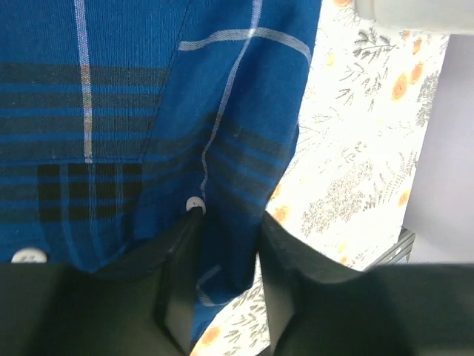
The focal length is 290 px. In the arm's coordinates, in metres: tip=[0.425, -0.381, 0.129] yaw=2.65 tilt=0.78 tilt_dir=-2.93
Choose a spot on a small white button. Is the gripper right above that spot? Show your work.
Small white button: at (195, 202)
Going straight down, the gripper lands at: (151, 162)
Offset right in the image ~ -0.013 m (measured in the arm's xy plane; from this camera angle, the point appears right of the landing spot)
Offset up in the image ~ 0.007 m (measured in the arm's xy plane; from this camera angle, the point appears below the landing spot)
Image right, in the arm's axes = (cos(yaw), sin(yaw)) = (cos(2.65), sin(2.65)) = (-0.882, 0.472)
Image up, in the arm's axes = (-sin(yaw), cos(yaw)) = (-0.472, -0.882)
Move = offset right * image right + offset up * image up = -0.013 * (-0.882, 0.472) + 0.007 * (-0.472, -0.882) = (0.008, -0.012) m
Target = tip + move = (0.425, -0.381) + (0.008, -0.012) = (0.433, -0.393) m
Length of the move = sqrt(0.008**2 + (-0.012)**2) = 0.014 m
Lined up (within 0.02 m)? 0.014 < 0.02, so yes
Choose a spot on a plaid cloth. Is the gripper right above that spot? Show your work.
Plaid cloth: at (144, 105)
Going straight down, the gripper lands at: (151, 162)
Offset right in the image ~ -0.030 m
Offset up in the image ~ 0.056 m
Image right, in the arm's axes = (cos(yaw), sin(yaw)) = (cos(2.65), sin(2.65)) = (-0.882, 0.472)
Image up, in the arm's axes = (-sin(yaw), cos(yaw)) = (-0.472, -0.882)
Move = offset right * image right + offset up * image up = -0.030 * (-0.882, 0.472) + 0.056 * (-0.472, -0.882) = (0.000, -0.064) m
Target = tip + move = (0.425, -0.381) + (0.000, -0.064) = (0.425, -0.445) m
Length of the move = sqrt(0.000**2 + (-0.064)**2) = 0.064 m
Lined up (within 0.02 m)? 0.064 >= 0.02, so no
